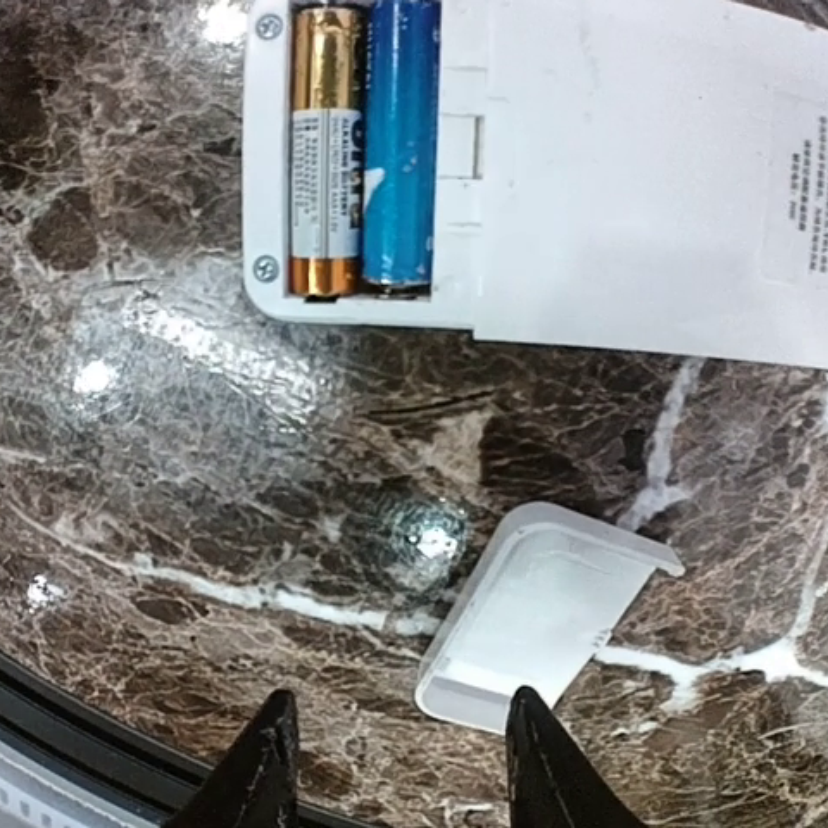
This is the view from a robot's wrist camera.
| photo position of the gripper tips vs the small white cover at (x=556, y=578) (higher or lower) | lower |
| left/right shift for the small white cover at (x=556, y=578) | right by 29 millimetres |
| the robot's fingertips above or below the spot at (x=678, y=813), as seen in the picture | above |
